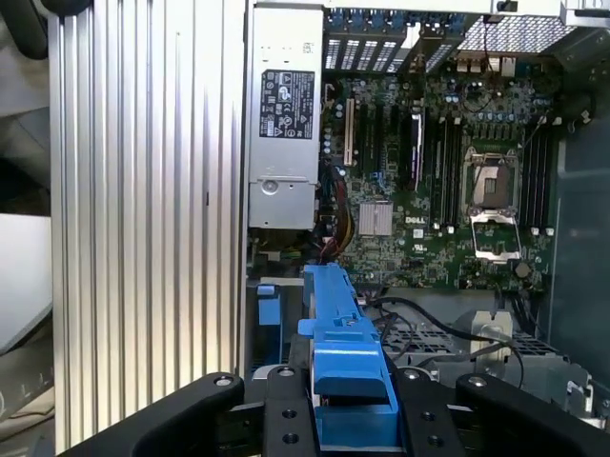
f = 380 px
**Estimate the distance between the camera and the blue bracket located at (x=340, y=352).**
Approximately 11.1 cm.

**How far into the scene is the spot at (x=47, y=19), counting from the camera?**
Approximately 53.9 cm.

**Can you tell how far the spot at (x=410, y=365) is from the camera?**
Approximately 44.3 cm.

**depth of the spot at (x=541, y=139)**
Approximately 50.9 cm.

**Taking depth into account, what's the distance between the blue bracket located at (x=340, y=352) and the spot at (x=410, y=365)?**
Approximately 37.0 cm.

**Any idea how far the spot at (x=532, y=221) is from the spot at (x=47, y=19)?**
Approximately 74.5 cm.

